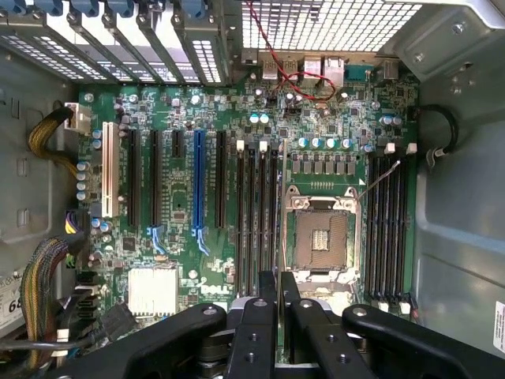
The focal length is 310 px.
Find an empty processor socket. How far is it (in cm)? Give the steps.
Location: (321, 238)
Opposite edges: (321, 211), (321, 268)
Apparent span = 268 - 211 = 57 px
Physical span ~ 5.4 cm
Distance = focal length * physical span / apparent span = 310 * 5.4 / 57 = 29.4 cm
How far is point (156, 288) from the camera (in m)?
0.289
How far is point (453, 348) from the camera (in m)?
0.081
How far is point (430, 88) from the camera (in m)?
0.273
